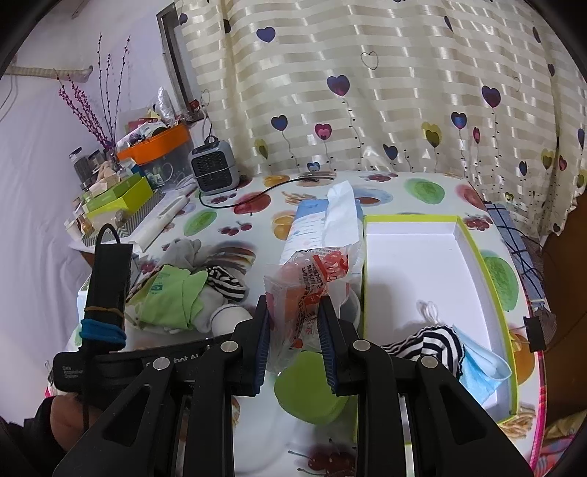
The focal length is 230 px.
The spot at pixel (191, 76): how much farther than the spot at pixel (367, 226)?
31.1 centimetres
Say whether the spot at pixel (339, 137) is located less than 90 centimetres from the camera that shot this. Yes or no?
yes
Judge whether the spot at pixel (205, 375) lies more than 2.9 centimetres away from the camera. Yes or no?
yes
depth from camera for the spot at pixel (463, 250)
24.7 centimetres
